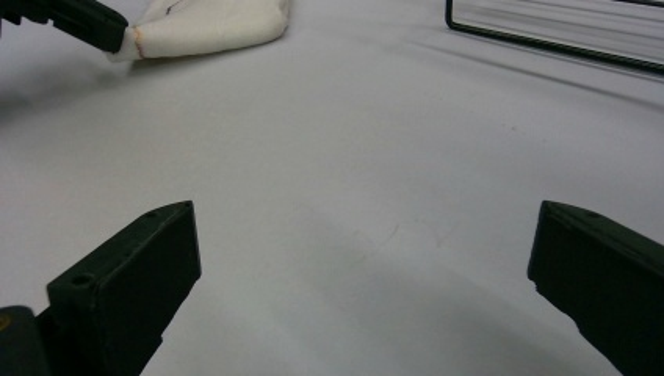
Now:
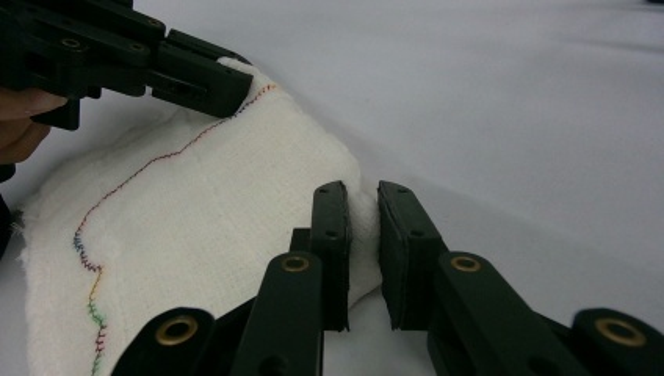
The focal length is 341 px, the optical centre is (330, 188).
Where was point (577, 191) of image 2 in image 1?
[379, 106]
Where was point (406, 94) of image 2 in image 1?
[314, 59]
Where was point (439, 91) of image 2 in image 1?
[332, 59]
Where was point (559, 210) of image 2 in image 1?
[368, 114]
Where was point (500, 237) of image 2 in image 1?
[336, 123]
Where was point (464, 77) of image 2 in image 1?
[348, 53]
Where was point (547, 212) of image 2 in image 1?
[362, 114]
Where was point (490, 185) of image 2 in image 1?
[340, 102]
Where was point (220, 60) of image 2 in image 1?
moved
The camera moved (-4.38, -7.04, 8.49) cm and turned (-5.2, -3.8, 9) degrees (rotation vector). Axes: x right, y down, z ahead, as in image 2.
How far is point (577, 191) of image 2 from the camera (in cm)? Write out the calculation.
Match in image 1: (379, 106)
Lens distortion: small
With the camera's turn undone = (379, 106) rotated by (5.2, 3.8, -9) degrees = (387, 63)
Shift in x = 387 - 577 = -190 px
Pixels from centre = 387 - 330 = 57 px
Depth = (focal length * move right - pixels from centre * move ahead) / shift = (341 * (-4.38) - 57 * 8.49) / (-190) = (-1493.58 - 483.93) / (-190) = -1977.51 / (-190) = 10.4 cm
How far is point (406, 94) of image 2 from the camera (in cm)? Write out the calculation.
Match in image 1: (314, 59)
Lens distortion: small
With the camera's turn undone = (314, 59) rotated by (5.2, 3.8, -9) degrees = (313, 25)
Shift in x = 313 - 406 = -93 px
Pixels from centre = 313 - 330 = -17 px
Depth = (focal length * move right - pixels from centre * move ahead) / shift = (341 * (-4.38) - (-17) * 8.49) / (-93) = (-1493.58 - (-144.33)) / (-93) = -1349.25 / (-93) = 14.5 cm
